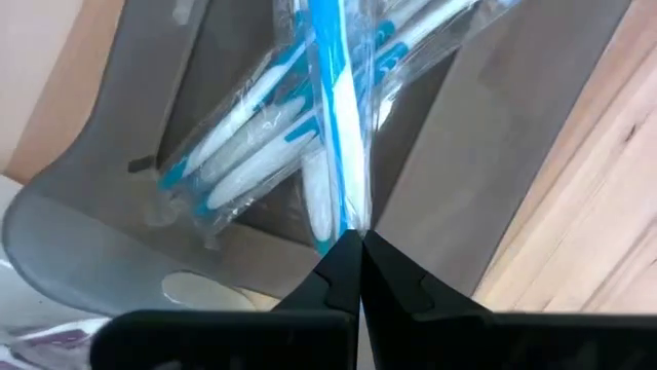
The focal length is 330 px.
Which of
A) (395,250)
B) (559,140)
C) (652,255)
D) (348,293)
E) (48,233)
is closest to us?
(348,293)

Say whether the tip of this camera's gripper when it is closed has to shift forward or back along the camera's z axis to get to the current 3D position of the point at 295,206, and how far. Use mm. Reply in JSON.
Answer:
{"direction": "forward", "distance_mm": 70}

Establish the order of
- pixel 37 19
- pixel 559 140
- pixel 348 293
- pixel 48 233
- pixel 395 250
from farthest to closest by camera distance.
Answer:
pixel 559 140 > pixel 48 233 > pixel 37 19 > pixel 395 250 > pixel 348 293

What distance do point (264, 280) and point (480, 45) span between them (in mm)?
172

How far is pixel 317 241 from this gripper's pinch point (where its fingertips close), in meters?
0.07

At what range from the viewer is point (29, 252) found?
0.536 feet

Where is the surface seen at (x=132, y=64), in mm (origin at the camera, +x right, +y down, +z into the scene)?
(-90, -57, 152)

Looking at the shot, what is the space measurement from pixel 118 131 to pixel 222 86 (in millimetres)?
54

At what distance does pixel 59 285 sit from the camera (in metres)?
0.17

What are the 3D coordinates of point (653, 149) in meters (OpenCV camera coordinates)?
(0.199, -0.023, 0.201)

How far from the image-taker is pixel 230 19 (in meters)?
0.15

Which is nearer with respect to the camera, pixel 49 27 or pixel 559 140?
pixel 49 27

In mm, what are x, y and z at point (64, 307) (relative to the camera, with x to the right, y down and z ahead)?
(-137, 63, 171)

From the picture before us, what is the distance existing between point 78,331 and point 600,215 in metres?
0.31

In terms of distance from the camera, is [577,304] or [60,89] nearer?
[60,89]

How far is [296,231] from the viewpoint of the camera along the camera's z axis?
0.18 meters

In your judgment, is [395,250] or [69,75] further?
[69,75]

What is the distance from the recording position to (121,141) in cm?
15.9

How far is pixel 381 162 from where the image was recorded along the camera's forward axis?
0.18m

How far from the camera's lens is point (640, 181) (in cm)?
20.5

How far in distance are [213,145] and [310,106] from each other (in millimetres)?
51

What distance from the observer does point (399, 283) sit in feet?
0.23

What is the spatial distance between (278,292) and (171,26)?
0.479 feet

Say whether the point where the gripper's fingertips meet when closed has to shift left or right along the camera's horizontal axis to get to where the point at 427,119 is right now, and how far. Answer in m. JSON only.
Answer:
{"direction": "right", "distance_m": 0.043}

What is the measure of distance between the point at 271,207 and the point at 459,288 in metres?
0.13

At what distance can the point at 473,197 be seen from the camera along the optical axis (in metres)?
0.19

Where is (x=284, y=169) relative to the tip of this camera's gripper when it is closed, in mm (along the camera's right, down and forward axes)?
(-32, -28, 56)
